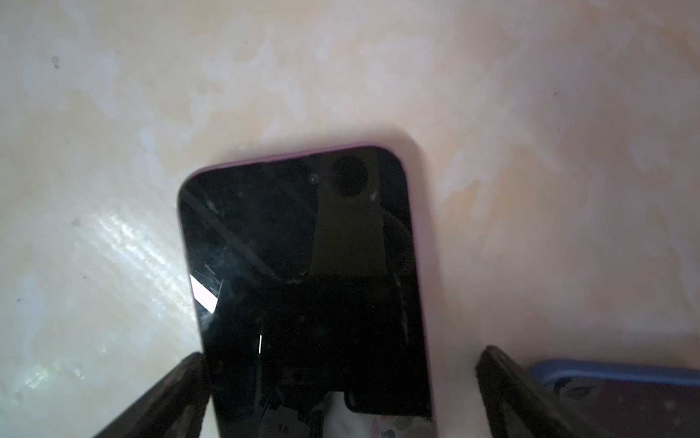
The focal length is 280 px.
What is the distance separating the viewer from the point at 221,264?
0.289 ft

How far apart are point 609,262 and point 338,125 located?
0.104m

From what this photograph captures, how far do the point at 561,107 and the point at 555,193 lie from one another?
27 millimetres

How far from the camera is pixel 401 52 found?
9.0cm

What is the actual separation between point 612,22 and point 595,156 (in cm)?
4.0

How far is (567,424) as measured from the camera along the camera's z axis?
64 mm

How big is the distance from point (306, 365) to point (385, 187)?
0.060 meters

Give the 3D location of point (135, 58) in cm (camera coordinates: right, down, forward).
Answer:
(-7.2, -5.0, 8.8)

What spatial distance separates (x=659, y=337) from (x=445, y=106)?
0.353 ft

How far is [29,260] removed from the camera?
3.74 inches

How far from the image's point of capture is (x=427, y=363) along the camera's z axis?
92mm

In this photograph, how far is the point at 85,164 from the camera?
0.301ft

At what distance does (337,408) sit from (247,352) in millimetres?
34

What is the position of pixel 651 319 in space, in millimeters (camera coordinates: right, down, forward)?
(105, 33, 102)

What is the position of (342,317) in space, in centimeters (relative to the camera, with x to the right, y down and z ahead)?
(-0.3, 3.0, 9.1)

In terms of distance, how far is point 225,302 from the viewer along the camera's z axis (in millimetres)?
90

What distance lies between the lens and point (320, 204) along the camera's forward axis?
86 mm

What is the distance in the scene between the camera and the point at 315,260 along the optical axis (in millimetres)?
89
